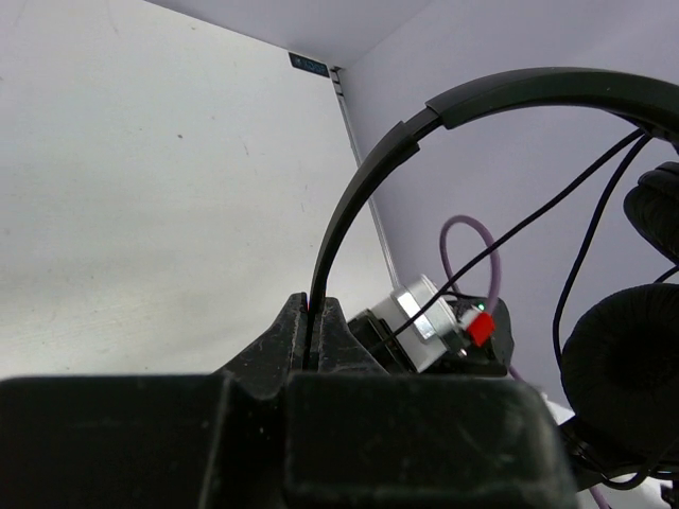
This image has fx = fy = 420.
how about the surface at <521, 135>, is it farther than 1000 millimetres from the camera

Nope.

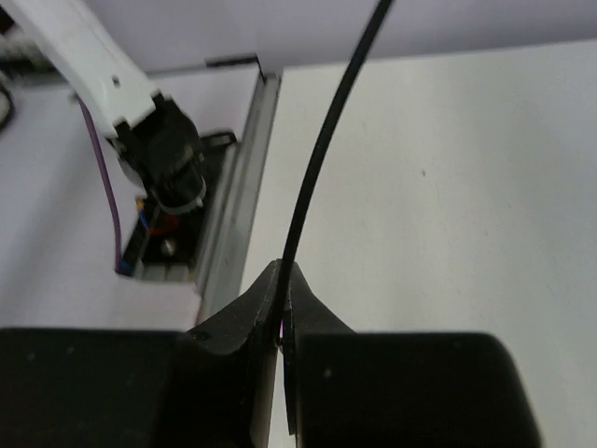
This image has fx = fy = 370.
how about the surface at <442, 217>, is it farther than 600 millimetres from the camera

Nope.

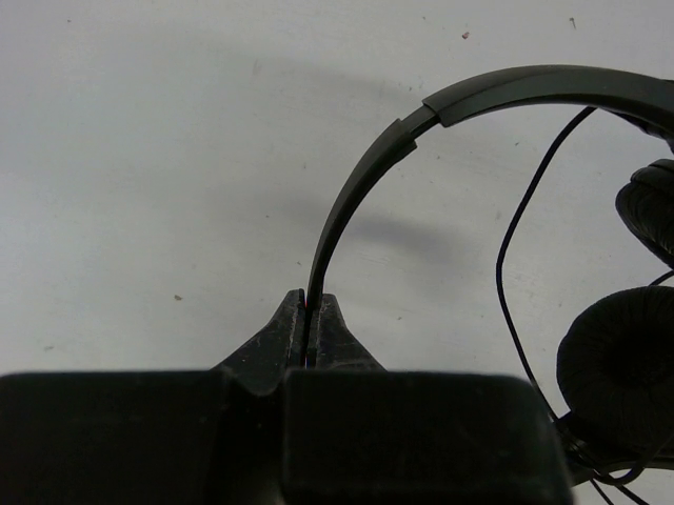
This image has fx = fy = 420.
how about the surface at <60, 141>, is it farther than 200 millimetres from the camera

Yep.

